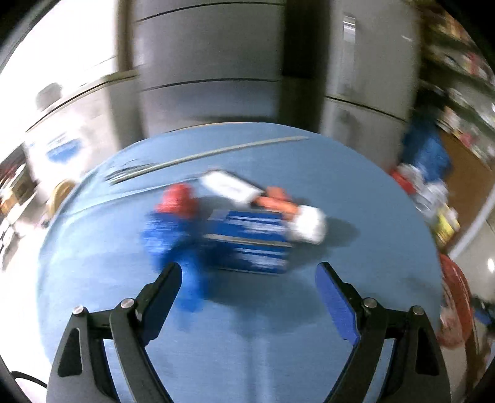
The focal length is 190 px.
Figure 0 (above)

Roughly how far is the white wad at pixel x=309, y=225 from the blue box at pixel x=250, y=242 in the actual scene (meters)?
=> Roughly 0.081 meters in a straight line.
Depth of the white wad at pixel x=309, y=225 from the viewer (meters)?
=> Approximately 0.236 meters.
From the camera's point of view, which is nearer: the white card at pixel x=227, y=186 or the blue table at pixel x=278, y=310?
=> The blue table is nearer the lens.
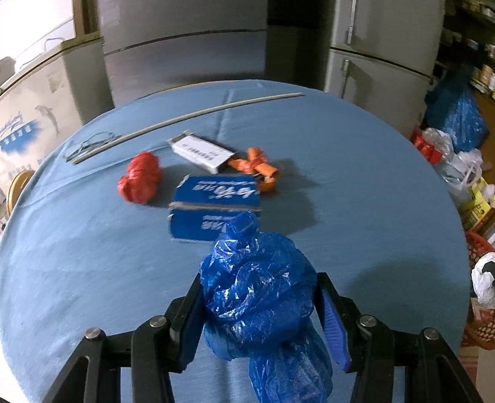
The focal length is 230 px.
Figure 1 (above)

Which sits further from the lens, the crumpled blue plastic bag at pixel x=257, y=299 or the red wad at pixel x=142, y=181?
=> The farther one is the red wad.
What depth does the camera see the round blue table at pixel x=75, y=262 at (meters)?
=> 0.215 meters or so.
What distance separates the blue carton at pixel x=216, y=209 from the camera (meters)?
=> Depth: 0.219 meters.
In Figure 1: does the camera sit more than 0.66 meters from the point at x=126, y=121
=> no
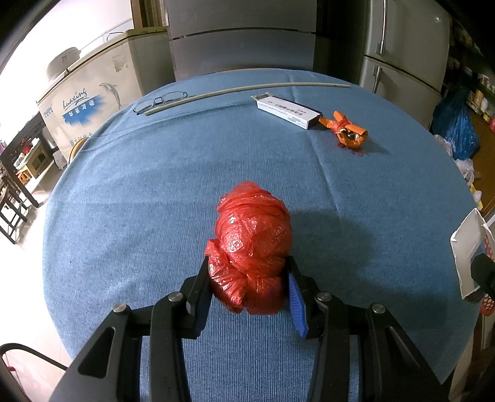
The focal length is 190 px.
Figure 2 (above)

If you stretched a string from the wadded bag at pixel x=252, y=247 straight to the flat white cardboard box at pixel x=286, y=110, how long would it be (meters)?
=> Straight line: 0.238 meters.
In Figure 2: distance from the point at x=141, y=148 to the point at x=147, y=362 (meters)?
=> Just about 0.270 meters.
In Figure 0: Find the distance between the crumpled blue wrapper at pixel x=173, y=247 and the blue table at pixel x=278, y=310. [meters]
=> It comes to 0.132 meters.
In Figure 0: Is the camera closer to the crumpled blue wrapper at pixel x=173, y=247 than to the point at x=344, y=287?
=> no
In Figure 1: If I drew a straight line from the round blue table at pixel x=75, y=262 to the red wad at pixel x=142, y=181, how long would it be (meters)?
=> It comes to 0.133 meters.
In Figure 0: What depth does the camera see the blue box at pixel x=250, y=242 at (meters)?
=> Somewhere near 0.214 meters.
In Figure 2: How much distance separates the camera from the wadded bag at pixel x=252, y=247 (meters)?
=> I'd say 0.097 meters.
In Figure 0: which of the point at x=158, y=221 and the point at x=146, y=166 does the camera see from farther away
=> Looks like the point at x=146, y=166.
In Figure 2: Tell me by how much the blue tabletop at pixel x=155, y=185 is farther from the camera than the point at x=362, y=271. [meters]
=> About 0.065 meters further away.
